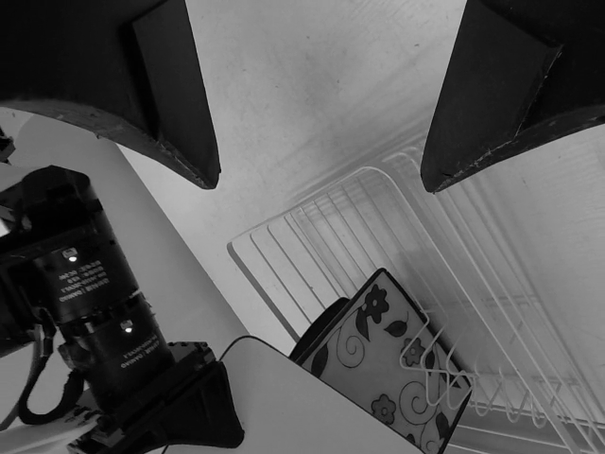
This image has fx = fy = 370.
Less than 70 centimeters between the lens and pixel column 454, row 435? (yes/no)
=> yes
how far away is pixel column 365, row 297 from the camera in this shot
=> around 42.8 centimeters
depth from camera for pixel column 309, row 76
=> around 41.2 centimeters
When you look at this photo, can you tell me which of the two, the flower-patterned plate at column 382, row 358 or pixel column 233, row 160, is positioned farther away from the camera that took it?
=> pixel column 233, row 160
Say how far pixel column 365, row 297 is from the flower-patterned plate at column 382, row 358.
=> around 7.5 centimeters
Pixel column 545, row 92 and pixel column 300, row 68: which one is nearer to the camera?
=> pixel column 545, row 92
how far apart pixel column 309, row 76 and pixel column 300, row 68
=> around 1.4 centimeters
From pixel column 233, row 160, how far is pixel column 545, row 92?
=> around 55.2 centimeters
